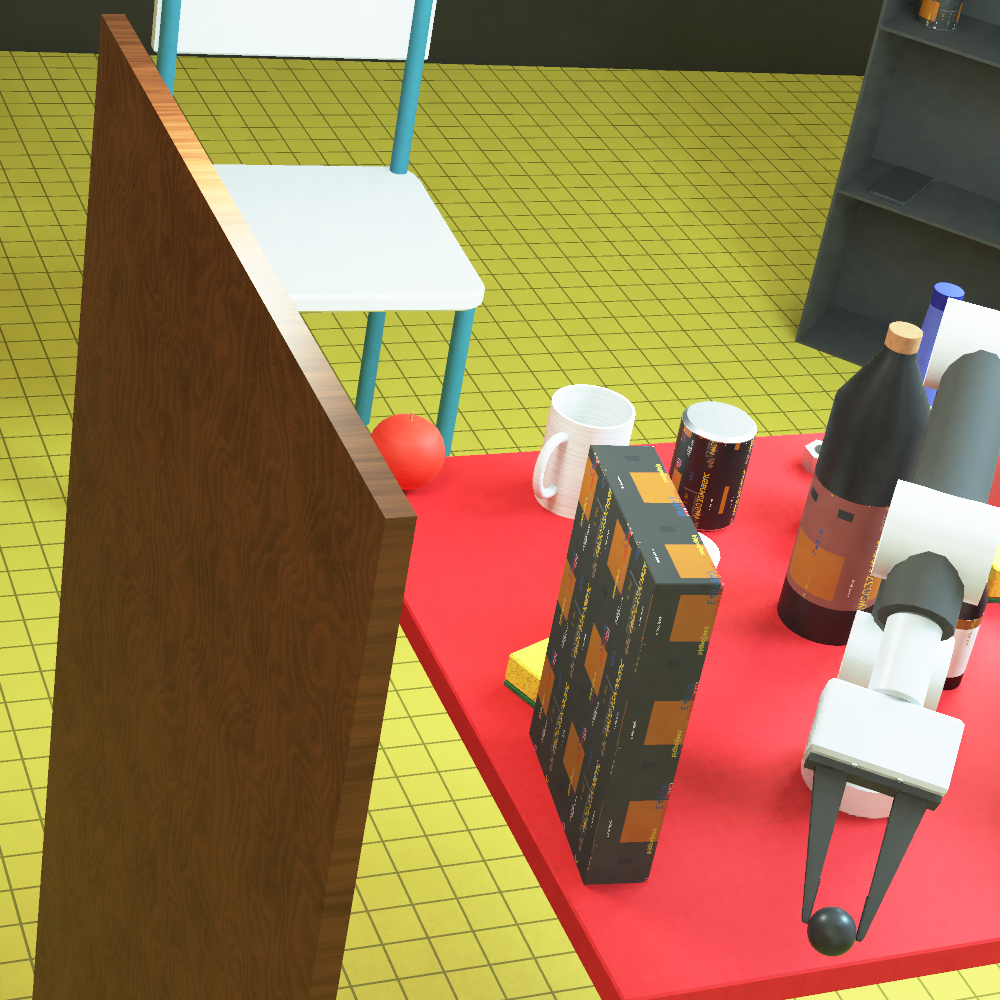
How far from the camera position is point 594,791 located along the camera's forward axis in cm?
177.1

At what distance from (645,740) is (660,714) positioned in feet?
0.084

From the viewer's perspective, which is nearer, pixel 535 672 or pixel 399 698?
pixel 535 672

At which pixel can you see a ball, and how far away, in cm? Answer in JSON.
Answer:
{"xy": [831, 931], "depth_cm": 158.7}

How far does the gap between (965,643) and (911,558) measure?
0.392 meters

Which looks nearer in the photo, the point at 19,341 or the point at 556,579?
the point at 556,579

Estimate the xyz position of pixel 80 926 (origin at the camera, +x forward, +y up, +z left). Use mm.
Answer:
(2258, -419, 412)

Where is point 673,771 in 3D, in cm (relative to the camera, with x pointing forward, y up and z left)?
(174.8, -20.7, -13.2)

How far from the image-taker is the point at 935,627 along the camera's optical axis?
1689mm

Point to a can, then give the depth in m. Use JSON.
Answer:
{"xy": [712, 462], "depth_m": 2.210}

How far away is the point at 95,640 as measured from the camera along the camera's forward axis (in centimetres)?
210.6

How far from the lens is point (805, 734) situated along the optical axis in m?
2.006

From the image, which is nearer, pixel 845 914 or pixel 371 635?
pixel 371 635

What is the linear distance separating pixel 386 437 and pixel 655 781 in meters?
0.572

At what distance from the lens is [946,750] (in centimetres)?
164.8

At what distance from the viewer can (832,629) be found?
6.948 feet

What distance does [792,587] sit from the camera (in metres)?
2.125

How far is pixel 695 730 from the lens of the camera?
1986mm

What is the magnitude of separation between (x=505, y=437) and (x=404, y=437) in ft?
5.482
